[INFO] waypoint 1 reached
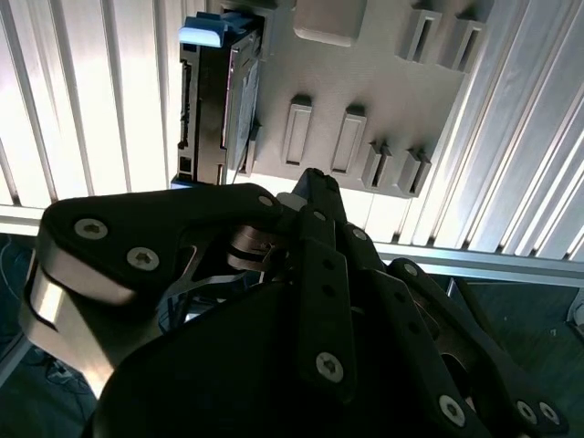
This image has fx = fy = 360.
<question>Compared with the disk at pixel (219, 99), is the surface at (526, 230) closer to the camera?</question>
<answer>No.</answer>
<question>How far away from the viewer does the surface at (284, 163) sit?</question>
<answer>It's roughly 32.6 centimeters from the lens.</answer>
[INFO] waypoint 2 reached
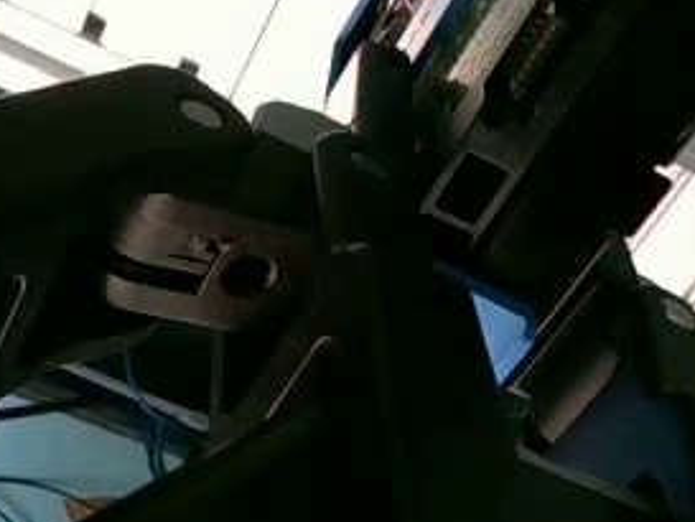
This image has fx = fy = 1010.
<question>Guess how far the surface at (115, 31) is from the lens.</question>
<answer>That's 39.8 centimeters.</answer>
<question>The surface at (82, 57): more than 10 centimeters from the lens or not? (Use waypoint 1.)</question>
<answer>Yes.</answer>
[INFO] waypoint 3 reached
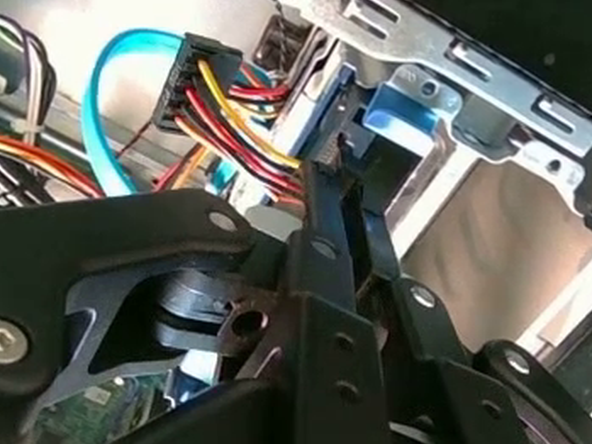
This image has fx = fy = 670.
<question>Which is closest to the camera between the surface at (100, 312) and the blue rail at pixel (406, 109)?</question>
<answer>Closer: the surface at (100, 312)</answer>
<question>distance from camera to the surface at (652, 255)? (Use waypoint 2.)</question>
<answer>I'd say 43.2 centimeters.</answer>
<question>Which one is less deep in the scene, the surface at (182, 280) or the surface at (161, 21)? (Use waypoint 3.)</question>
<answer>The surface at (182, 280), it seems.</answer>
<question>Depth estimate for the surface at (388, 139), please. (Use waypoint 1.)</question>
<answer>I'd estimate 32.2 centimeters.</answer>
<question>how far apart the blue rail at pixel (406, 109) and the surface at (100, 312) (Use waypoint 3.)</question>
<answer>Somewhere around 8.7 centimeters.</answer>
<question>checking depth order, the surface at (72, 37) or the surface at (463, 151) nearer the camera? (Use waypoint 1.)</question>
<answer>The surface at (72, 37) is closer.</answer>
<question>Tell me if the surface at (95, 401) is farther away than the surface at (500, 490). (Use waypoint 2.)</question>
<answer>Yes.</answer>
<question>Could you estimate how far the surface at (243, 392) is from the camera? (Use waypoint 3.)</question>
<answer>About 8.6 centimeters from the camera.</answer>
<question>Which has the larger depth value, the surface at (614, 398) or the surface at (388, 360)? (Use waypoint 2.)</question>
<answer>Farther: the surface at (614, 398)</answer>
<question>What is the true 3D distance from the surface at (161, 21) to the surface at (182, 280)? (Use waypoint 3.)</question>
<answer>I get 22.3 centimeters.</answer>
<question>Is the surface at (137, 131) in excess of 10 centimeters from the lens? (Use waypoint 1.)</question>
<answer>Yes.</answer>
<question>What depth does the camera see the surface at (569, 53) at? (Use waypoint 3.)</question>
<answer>13.3 centimeters.</answer>
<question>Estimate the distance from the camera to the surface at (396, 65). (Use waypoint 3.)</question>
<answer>Depth: 15.1 centimeters.</answer>
